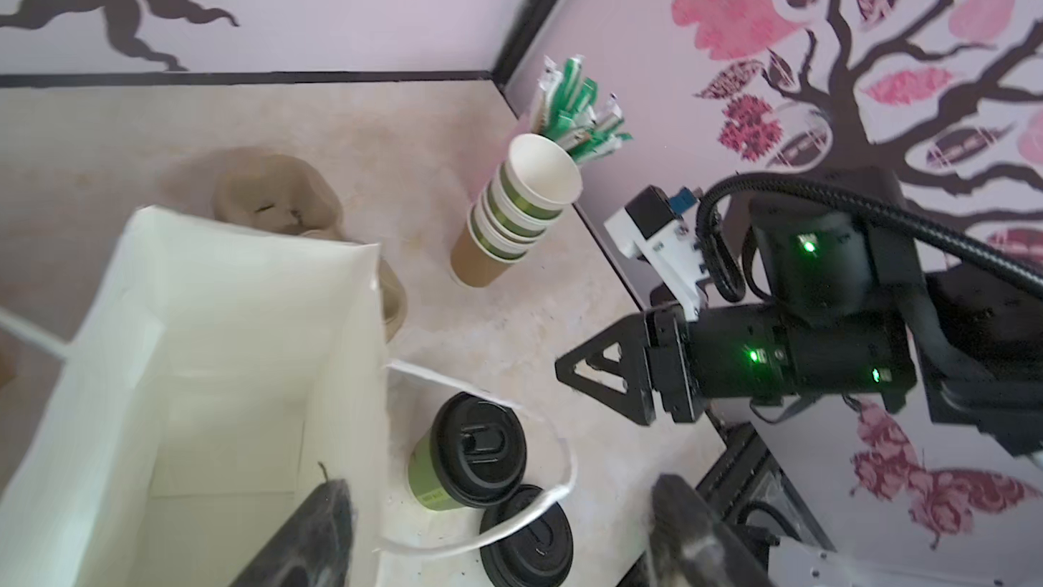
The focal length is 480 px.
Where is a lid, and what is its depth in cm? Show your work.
Position in the image: (477, 428)
Edges: (430, 436), (524, 471)
Size in pixels = sqrt((524 - 430)^2 + (471 - 436)^2) = 100 px
Actual size: about 8.4 cm
Distance from the camera = focal length * actual size / size in pixels = 480 * 8.4 / 100 = 40.3 cm
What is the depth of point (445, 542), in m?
0.460
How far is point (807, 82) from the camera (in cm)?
61.3
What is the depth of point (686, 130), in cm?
73.8
